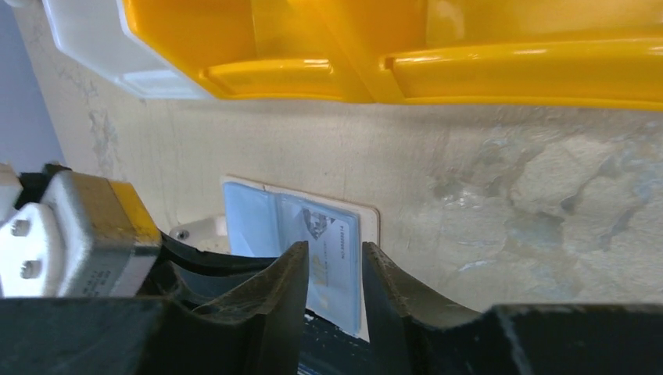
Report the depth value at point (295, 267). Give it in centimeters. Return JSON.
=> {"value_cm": 10.5}
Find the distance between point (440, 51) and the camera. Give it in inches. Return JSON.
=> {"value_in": 4.7}
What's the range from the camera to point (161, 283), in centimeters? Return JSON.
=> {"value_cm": 15.3}
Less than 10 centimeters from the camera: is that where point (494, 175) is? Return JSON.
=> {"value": false}
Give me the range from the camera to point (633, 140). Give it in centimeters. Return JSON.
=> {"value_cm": 13.1}
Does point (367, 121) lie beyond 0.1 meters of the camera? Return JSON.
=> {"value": true}
